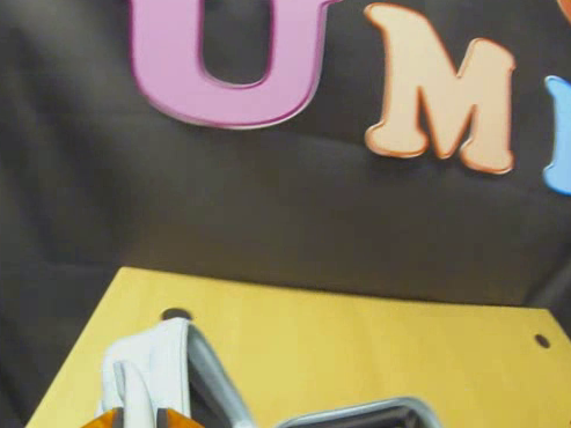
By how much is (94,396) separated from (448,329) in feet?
2.198

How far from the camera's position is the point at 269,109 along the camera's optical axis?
53.9 cm

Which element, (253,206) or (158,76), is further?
(253,206)

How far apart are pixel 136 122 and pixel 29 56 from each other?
220mm

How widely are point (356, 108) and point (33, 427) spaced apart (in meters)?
0.671

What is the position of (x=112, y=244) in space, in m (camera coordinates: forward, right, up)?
(0.619, -0.312, -0.061)

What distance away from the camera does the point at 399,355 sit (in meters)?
0.590

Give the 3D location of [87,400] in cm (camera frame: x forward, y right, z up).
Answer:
(35.6, -23.0, -26.7)

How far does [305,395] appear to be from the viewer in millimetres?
467

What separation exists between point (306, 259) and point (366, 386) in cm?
28.1

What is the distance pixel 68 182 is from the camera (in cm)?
54.5

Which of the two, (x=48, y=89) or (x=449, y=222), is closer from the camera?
(x=48, y=89)

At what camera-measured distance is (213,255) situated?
2.158 ft

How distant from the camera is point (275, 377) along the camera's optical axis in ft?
1.601

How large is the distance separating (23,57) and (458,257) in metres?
0.897

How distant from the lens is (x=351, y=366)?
54.4 cm

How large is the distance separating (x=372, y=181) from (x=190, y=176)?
11.93 inches

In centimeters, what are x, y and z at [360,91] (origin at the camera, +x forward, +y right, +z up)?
(54.9, 13.1, 21.2)

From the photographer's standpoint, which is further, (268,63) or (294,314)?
(294,314)

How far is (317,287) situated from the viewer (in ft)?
2.368

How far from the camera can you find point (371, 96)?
0.554 metres
